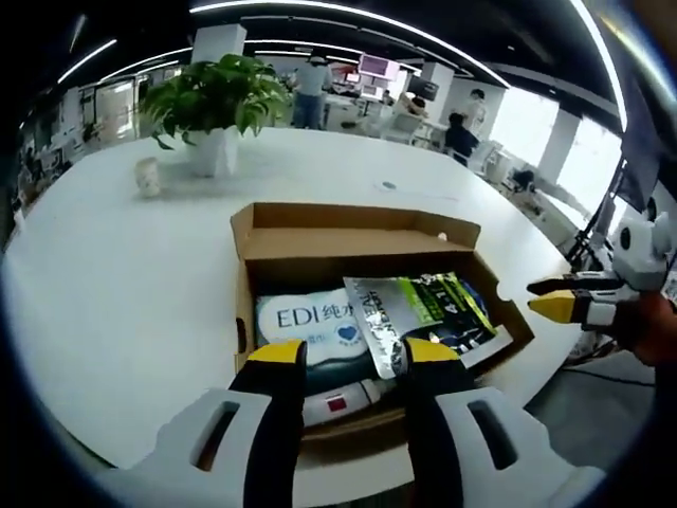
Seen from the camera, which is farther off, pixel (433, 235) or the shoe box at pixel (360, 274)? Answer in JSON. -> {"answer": "pixel (433, 235)"}
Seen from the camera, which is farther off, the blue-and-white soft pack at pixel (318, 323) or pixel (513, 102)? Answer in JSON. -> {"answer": "pixel (513, 102)"}
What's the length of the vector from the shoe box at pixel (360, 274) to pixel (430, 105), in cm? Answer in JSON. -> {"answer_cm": 685.4}
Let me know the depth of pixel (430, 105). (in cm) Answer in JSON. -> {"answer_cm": 524.0}
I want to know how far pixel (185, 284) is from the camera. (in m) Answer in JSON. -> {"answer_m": 0.245}
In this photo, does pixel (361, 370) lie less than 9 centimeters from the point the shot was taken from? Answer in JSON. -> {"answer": false}
